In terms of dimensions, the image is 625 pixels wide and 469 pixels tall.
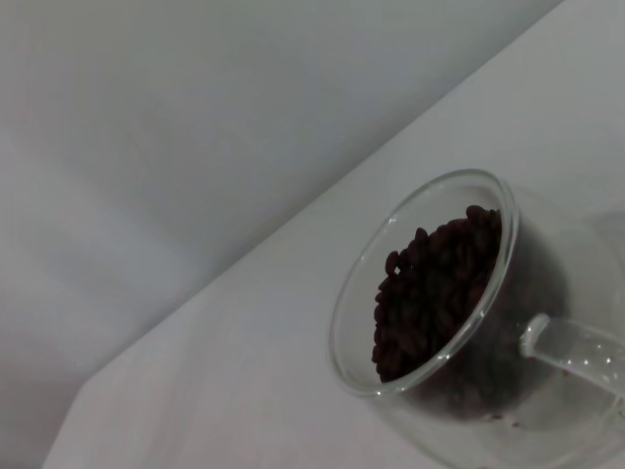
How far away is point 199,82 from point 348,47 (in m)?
0.128

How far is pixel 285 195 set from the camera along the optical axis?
1.922ft

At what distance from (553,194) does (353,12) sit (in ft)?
0.734

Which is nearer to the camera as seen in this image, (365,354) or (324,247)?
(365,354)

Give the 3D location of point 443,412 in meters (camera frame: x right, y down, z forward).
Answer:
(0.042, 0.056, 0.195)

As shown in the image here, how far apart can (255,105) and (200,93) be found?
4.6 centimetres

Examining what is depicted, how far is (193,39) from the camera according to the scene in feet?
1.569

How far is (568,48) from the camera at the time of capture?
35.8 cm

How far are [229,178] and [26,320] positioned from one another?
385mm

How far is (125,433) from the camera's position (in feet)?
2.102

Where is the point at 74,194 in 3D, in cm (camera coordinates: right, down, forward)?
(-23.5, -4.0, 61.7)

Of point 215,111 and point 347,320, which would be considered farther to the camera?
point 215,111

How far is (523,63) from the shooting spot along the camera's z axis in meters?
0.390

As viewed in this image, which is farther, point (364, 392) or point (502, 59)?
point (502, 59)

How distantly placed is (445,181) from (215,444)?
313 millimetres

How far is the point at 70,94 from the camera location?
531mm

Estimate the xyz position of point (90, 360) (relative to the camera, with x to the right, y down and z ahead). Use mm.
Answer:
(-301, 172, 849)

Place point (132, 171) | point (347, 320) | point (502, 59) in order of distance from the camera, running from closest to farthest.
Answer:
point (347, 320) < point (502, 59) < point (132, 171)

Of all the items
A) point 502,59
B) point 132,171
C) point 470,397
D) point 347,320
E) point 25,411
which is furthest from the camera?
point 25,411

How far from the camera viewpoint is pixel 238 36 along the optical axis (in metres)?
0.471

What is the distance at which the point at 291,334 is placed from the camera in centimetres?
45.1

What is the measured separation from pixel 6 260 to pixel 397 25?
51.1 centimetres

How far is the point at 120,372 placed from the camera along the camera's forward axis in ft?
2.589
